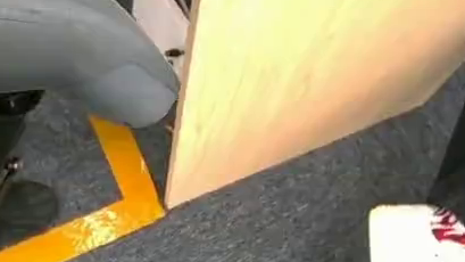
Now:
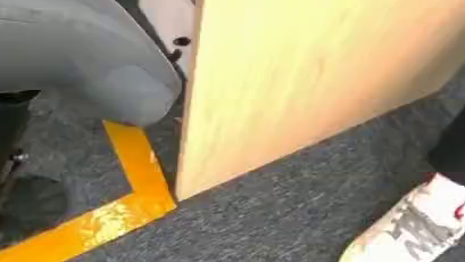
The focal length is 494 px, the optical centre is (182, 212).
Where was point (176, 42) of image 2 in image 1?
[168, 53]
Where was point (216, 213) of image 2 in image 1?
[204, 221]
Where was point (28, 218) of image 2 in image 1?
[20, 222]
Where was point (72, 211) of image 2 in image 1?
[63, 216]
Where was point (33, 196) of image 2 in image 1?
[25, 201]
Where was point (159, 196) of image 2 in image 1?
[149, 203]
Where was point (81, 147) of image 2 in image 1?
[73, 154]
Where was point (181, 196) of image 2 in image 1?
[170, 203]
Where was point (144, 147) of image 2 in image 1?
[135, 155]
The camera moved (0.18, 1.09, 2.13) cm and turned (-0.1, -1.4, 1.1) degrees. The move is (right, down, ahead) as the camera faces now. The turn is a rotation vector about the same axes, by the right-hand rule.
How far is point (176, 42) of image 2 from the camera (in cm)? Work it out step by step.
In image 1: (168, 53)
Lens distortion: small
With the camera's turn undone = (168, 53) rotated by (0.1, 1.4, -1.1) degrees = (177, 52)
Parallax in y = 52 − 42 = 10 px
Pixels from centre = 52 − 212 = -160 px
Depth = (focal length × move down − pixels from centre × move ahead) / parallax = (494 × 1.09 − (-160) × 2.13) / 10 = (538.46 − (-340.8)) / 10 = 879.26 / 10 = 87.9 cm
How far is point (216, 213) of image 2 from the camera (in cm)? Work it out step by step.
In image 1: (204, 221)
Lens distortion: small
With the camera's turn undone = (204, 221) rotated by (0.1, 1.4, -1.1) degrees = (216, 220)
Parallax in y = 220 − 213 = 7 px, too small to triangulate
Estimated depth ≈ 84.9 cm
